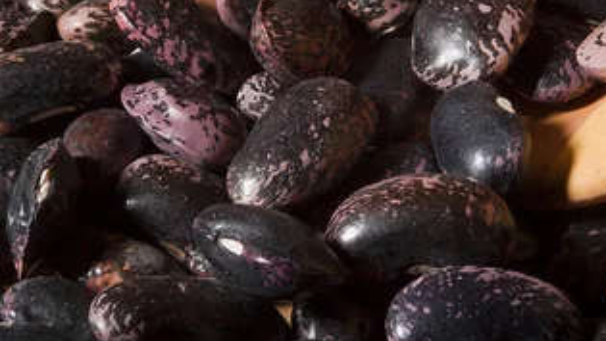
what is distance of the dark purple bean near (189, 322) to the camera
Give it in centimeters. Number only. 19
